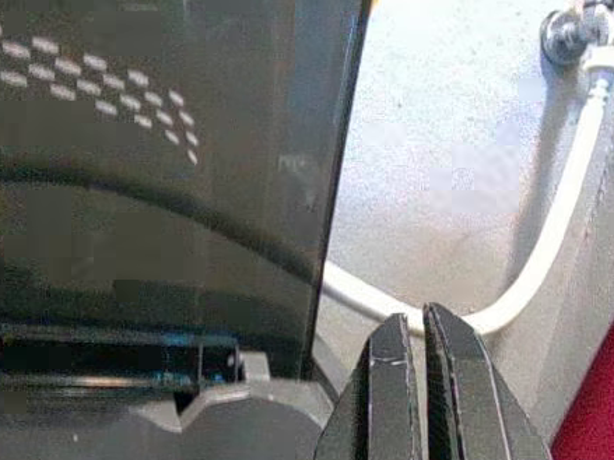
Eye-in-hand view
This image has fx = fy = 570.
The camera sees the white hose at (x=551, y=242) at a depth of 57.0 cm.
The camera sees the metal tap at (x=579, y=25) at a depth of 60.7 cm.
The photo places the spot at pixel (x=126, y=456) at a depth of 29.5 cm.
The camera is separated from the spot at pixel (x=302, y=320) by 32.7 cm.
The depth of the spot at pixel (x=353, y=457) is 7.7 cm.
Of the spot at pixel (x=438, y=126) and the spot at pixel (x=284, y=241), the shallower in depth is the spot at pixel (x=284, y=241).
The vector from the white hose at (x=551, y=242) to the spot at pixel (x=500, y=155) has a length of 11.5 cm.
